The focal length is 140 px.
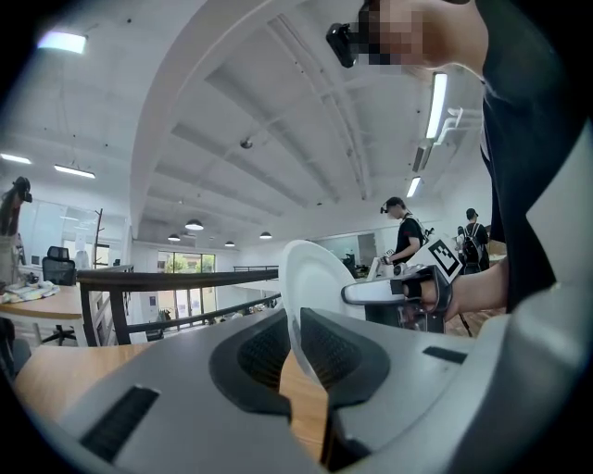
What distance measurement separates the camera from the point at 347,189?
5101 millimetres

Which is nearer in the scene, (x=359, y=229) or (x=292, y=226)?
(x=359, y=229)

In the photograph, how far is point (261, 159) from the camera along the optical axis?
3528 millimetres

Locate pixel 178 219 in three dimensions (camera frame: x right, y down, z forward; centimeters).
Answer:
(-570.0, -92.2, 559.0)

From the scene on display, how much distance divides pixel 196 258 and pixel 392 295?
9271 mm

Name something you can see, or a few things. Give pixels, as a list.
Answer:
- white dish (315, 279)

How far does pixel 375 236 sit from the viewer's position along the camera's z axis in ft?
18.987

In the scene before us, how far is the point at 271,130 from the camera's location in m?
2.408

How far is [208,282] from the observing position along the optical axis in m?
0.719

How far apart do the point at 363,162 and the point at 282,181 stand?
2717 millimetres

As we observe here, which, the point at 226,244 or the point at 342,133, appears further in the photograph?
the point at 226,244

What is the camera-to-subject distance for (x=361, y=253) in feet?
20.764

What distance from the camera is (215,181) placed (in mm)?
4160

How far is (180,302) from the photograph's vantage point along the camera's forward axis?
6152mm

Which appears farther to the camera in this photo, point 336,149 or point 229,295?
point 229,295

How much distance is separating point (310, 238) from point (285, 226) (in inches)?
59.51

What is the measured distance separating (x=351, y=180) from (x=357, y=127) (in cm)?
249.3

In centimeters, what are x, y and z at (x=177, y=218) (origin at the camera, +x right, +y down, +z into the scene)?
(-557.6, -98.2, 540.1)
